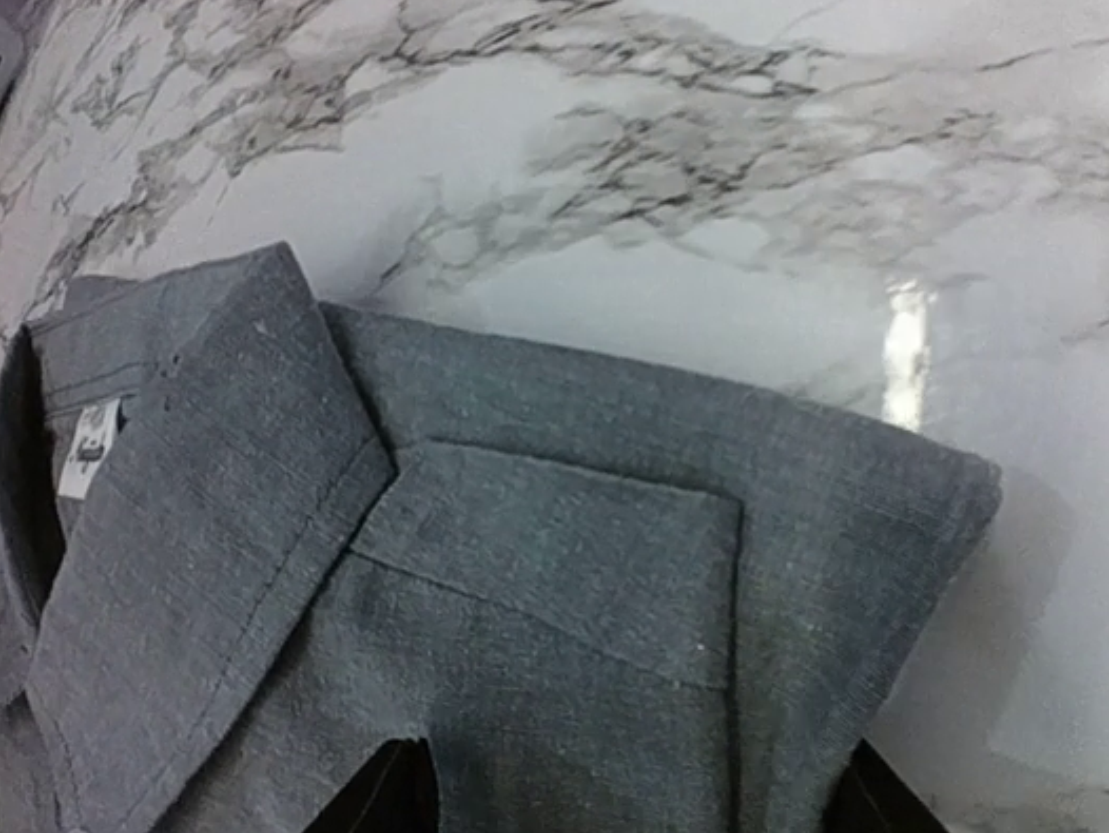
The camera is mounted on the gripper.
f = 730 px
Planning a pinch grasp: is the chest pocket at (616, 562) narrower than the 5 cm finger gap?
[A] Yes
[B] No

A

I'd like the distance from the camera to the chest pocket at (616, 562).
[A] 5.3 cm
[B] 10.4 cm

B

